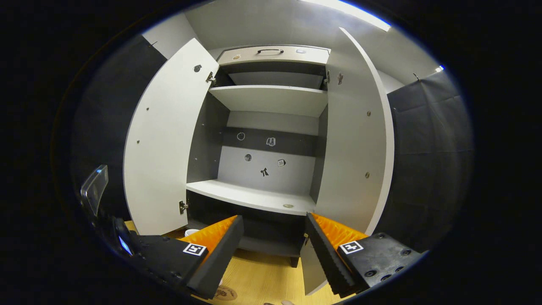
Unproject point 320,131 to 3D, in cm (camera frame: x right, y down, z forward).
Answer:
(21.9, -12.2, 57.3)

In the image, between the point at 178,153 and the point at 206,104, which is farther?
the point at 206,104

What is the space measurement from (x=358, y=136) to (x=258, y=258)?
2.243 ft

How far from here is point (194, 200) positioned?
48.5cm

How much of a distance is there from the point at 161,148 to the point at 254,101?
0.432 metres

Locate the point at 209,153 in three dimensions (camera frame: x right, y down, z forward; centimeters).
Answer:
(-28.6, -1.4, 57.8)

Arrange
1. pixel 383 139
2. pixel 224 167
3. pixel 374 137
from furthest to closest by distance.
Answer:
pixel 224 167 > pixel 374 137 > pixel 383 139

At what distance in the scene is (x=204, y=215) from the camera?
569mm

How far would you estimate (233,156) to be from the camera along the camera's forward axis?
0.672m

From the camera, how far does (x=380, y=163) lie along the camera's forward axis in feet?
0.402

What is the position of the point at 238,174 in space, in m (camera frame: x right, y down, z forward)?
(-0.170, 0.106, 0.664)

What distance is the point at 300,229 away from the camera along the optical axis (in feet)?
2.016

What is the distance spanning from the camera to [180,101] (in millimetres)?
328

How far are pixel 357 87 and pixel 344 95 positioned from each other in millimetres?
69

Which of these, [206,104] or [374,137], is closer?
[374,137]

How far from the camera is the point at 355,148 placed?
196mm

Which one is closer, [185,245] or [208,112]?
[185,245]

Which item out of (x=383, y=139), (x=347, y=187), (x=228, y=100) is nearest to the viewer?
(x=383, y=139)

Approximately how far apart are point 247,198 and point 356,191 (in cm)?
36.3

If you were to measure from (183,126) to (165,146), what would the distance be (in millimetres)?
107

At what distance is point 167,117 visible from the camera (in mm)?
295

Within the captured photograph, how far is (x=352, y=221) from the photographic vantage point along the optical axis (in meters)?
0.155

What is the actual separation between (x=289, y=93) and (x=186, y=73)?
38.2cm
